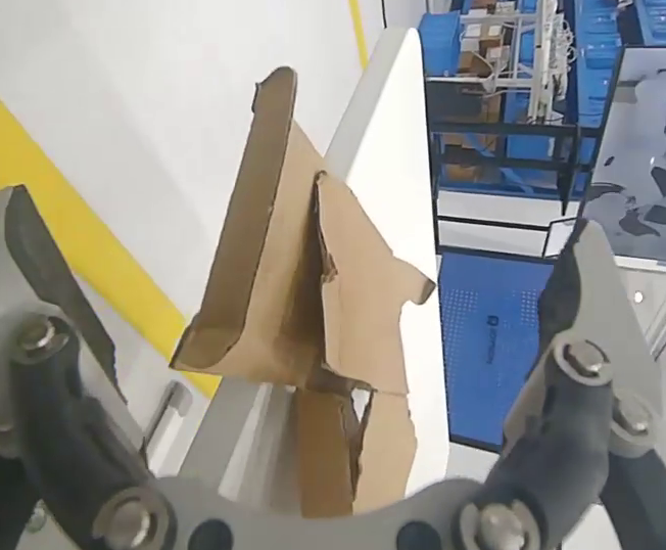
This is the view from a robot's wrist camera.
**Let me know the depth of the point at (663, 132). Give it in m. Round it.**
2.09

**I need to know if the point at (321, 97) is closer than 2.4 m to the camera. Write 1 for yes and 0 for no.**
1

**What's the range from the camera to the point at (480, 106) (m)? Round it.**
2.45

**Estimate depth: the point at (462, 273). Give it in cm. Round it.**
412

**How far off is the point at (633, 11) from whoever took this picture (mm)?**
3218

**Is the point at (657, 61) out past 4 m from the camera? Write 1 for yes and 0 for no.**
0

